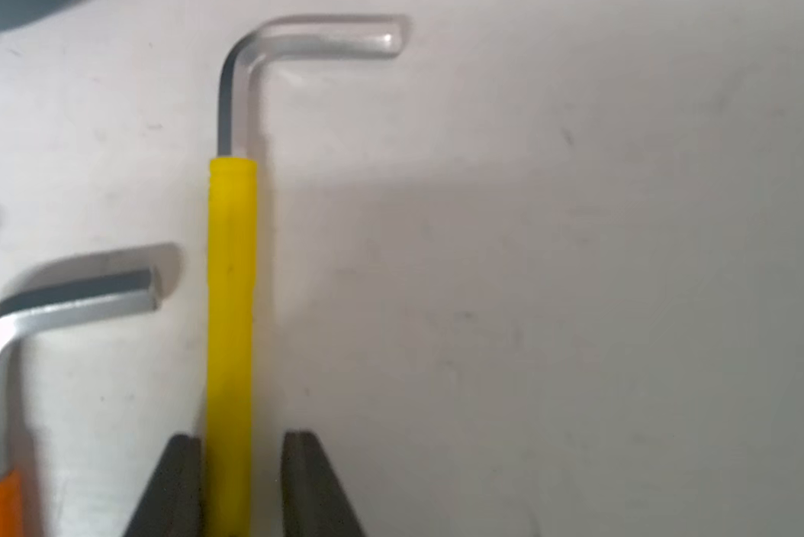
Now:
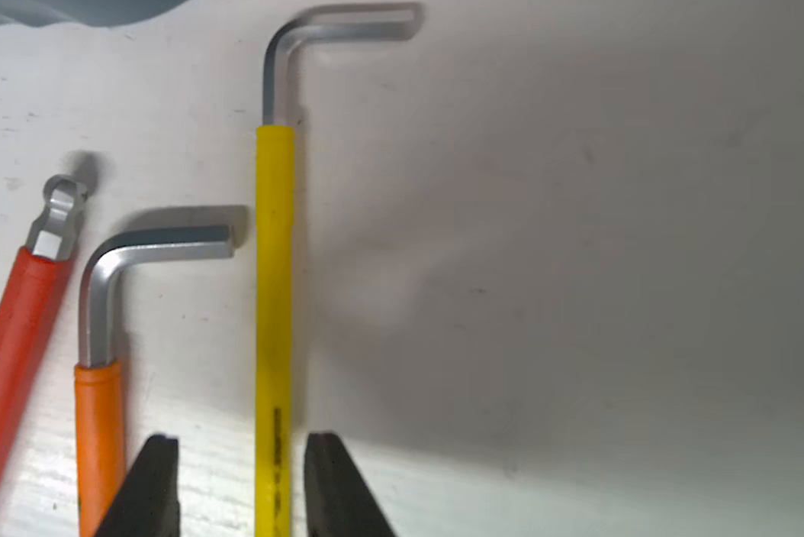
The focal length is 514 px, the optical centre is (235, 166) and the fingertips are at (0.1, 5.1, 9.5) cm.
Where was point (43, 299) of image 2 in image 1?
out of view
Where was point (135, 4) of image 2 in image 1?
out of view
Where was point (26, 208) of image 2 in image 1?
out of view
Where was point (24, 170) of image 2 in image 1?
out of view
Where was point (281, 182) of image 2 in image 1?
[242, 227]
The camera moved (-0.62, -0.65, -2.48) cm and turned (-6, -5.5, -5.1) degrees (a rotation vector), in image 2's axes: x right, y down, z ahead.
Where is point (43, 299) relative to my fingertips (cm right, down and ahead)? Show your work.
Match in image 1: out of view, so can't triangulate
Estimated depth ≈ 13.1 cm
Right of the camera ≈ -4.9 cm
Down from the camera ≈ 3.2 cm
Offset = (right, down, depth) − fingertips = (-4.9, 3.2, 13.1) − (0.1, 5.1, 9.5) = (-5.0, -1.9, 3.6) cm
Between the fingers? no
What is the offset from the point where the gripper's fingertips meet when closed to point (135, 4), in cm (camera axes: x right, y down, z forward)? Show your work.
Match in image 1: out of view, so can't triangulate
Estimated depth ≈ 11.8 cm
Right of the camera ≈ -2.3 cm
Down from the camera ≈ -3.4 cm
Offset = (right, down, depth) − fingertips = (-2.3, -3.4, 11.8) − (0.1, 5.1, 9.5) = (-2.4, -8.5, 2.3) cm
Between the fingers? no
